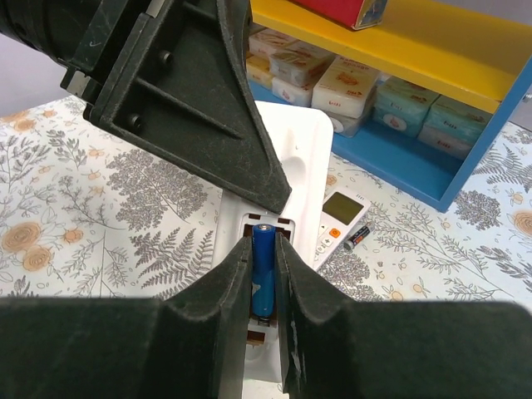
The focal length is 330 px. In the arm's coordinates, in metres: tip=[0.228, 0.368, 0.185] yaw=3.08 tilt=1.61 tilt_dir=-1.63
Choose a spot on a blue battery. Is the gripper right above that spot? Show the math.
Blue battery: pixel (263, 278)
Spot straight below the gripper: (263, 245)
Offset right in the picture: about 0.000 m
Offset up in the picture: about -0.015 m
Picture right, in the arm's axes = (cos(yaw), sin(yaw)) = (cos(3.08), sin(3.08)) = (-0.998, 0.062)
Picture up, in the arm's axes = (-sin(yaw), cos(yaw)) = (-0.062, -0.998)
Move = offset right * picture right + offset up * picture up = 0.000 * (-0.998, 0.062) + (-0.015) * (-0.062, -0.998) = (0.001, 0.015) m
New position = tip + move = (0.228, 0.368) + (0.001, 0.015) = (0.229, 0.383) m
Length of the move = sqrt(0.001^2 + 0.015^2) = 0.015 m
Lined up (within 0.02 m)? 0.015 < 0.02, so yes
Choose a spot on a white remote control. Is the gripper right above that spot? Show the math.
White remote control: pixel (346, 207)
Spot straight below the gripper: (263, 245)
Offset right in the picture: about 0.089 m
Offset up in the picture: about 0.151 m
Picture right, in the arm's axes = (cos(yaw), sin(yaw)) = (cos(3.08), sin(3.08)) = (-0.998, 0.062)
Picture up, in the arm's axes = (-sin(yaw), cos(yaw)) = (-0.062, -0.998)
Move = offset right * picture right + offset up * picture up = 0.089 * (-0.998, 0.062) + 0.151 * (-0.062, -0.998) = (-0.098, -0.145) m
New position = tip + move = (0.228, 0.368) + (-0.098, -0.145) = (0.130, 0.223) m
Length of the move = sqrt((-0.098)^2 + (-0.145)^2) = 0.175 m
Lined up (within 0.02 m)? 0.175 >= 0.02, so no
